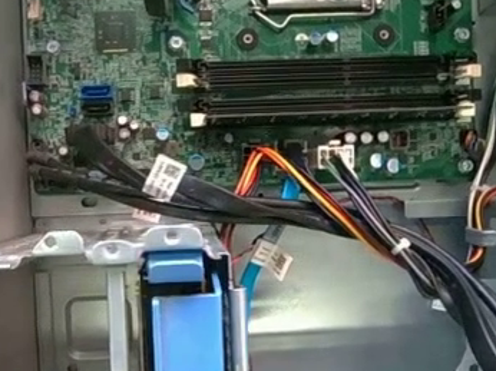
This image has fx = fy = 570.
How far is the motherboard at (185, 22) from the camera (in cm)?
31.1
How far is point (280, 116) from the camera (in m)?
0.295
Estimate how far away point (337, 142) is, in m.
0.289
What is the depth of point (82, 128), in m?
0.263
